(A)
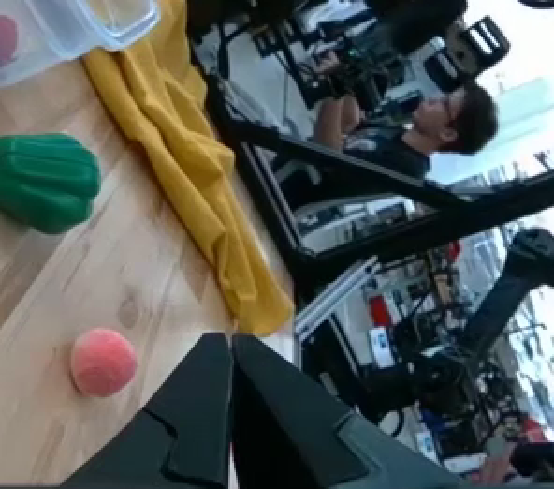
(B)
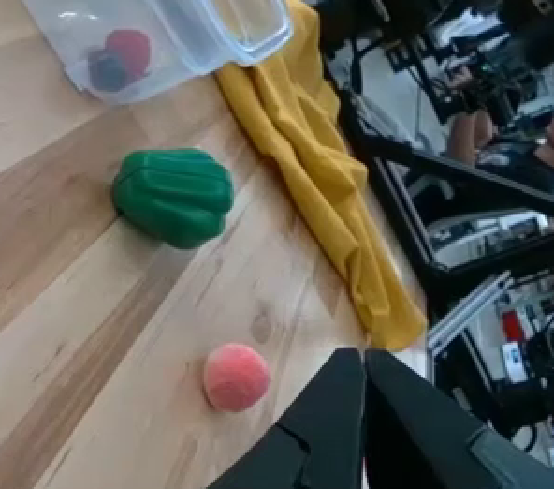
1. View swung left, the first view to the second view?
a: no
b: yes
b
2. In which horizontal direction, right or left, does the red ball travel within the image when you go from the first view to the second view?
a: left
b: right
b
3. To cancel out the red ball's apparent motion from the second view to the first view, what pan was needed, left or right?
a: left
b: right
a
